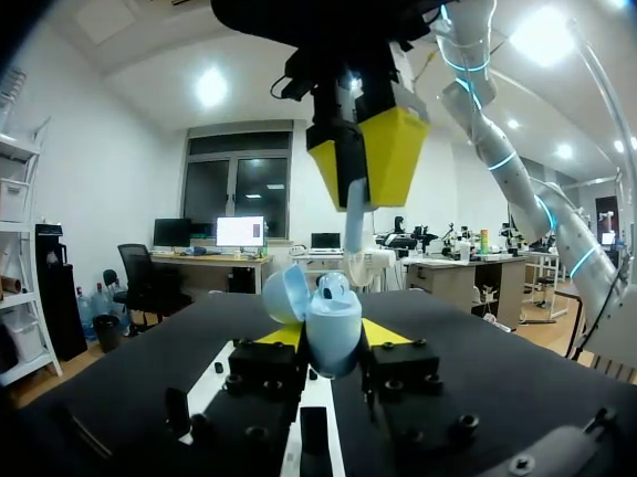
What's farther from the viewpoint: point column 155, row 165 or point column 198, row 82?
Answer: point column 155, row 165
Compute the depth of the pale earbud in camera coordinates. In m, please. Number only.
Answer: 0.09
